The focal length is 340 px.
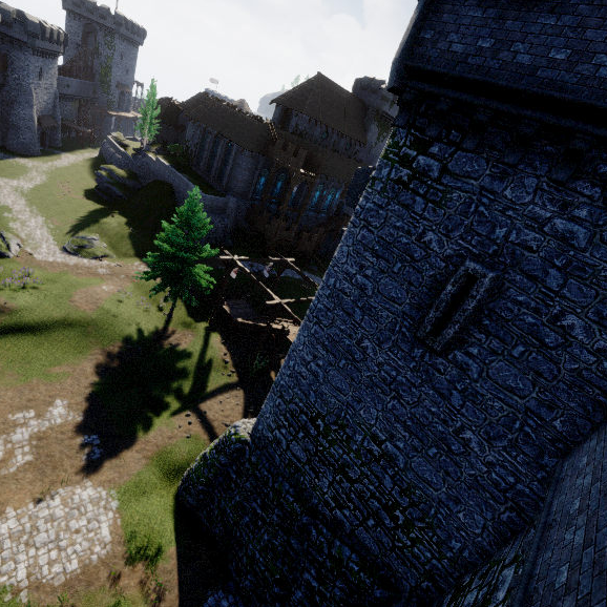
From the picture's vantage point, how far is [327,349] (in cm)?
1143

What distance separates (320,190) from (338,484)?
150 feet

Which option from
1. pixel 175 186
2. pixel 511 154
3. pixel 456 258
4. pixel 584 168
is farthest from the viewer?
pixel 175 186

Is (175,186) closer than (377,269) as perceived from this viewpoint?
No

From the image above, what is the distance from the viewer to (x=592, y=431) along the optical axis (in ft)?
22.6

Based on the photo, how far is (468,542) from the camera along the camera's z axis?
28.8ft

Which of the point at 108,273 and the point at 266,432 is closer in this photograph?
the point at 266,432

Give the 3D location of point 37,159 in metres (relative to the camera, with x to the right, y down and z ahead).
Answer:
(-39.96, -21.66, 48.70)

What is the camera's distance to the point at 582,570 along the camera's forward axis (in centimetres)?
351

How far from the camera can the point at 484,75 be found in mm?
7332

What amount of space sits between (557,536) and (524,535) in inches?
152

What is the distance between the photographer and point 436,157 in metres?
8.59

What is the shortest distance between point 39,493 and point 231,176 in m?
36.1

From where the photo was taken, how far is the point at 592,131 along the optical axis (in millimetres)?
6326

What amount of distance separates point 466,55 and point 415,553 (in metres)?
12.9

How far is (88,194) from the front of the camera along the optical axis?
45017mm

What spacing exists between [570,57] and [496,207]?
2.84 metres

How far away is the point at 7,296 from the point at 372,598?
27.3m

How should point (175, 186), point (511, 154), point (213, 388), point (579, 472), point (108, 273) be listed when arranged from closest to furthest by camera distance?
point (579, 472) → point (511, 154) → point (213, 388) → point (108, 273) → point (175, 186)

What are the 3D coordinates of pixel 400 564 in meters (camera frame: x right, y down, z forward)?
(2.86, 7.73, 10.16)

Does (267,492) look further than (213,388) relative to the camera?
No

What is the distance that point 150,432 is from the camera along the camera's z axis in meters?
19.0

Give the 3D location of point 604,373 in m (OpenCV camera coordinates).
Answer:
(5.87, 1.36, 6.81)
